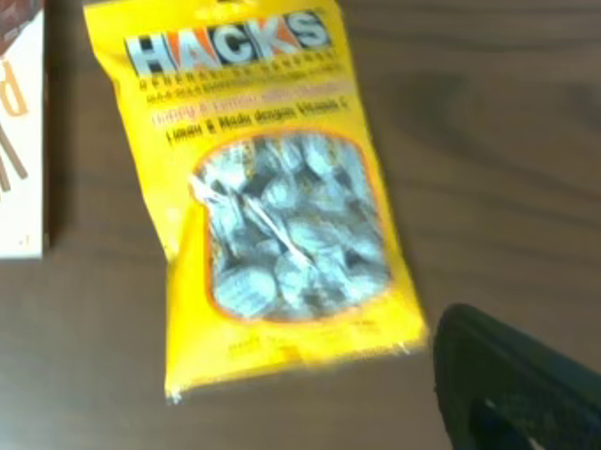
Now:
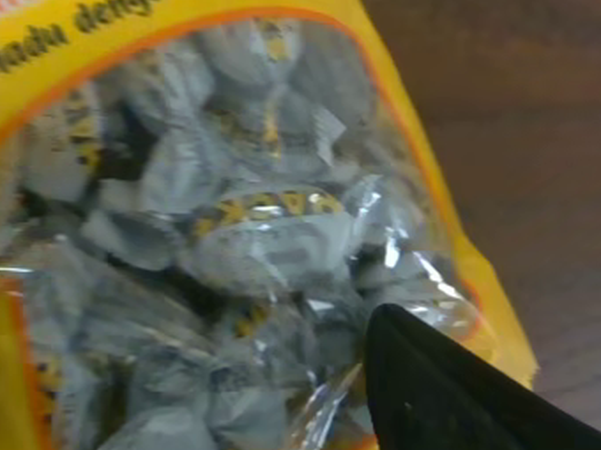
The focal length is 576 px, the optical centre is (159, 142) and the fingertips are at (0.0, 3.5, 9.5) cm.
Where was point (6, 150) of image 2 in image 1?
[217, 160]
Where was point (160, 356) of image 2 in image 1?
[259, 255]
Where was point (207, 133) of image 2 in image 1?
[294, 182]
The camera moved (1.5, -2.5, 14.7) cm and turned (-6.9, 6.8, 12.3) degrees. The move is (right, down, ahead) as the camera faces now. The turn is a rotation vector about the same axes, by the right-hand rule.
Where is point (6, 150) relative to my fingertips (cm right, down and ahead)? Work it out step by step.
In image 1: (217, 160)
Lens distortion: small
With the camera's turn undone = (217, 160) rotated by (6.9, -6.8, -12.3) degrees = (144, 86)
Shift in x = 144 - 6 = 138 px
Pixels from centre = 144 - 159 = -15 px
Depth = (focal length · move right - pixels from centre · move ahead) / shift = (576 · 1.5 - (-15) · 14.7) / 138 = (864 - (-220.5)) / 138 = 1084.5 / 138 = 7.9 cm
Right of the camera = (x - centre x) · depth / focal length = (6 - 159) · 7.9 / 576 = -2.1 cm
Down from the camera = (y - centre y) · depth / focal length = (150 - 142) · 7.9 / 576 = 0.1 cm
Offset = (right, down, depth) - fingertips = (-2.1, 0.1, 7.9) - (0.0, 3.5, 9.5) = (-2.1, -3.4, -1.6) cm
If I closed now, would that point be between the fingertips? no
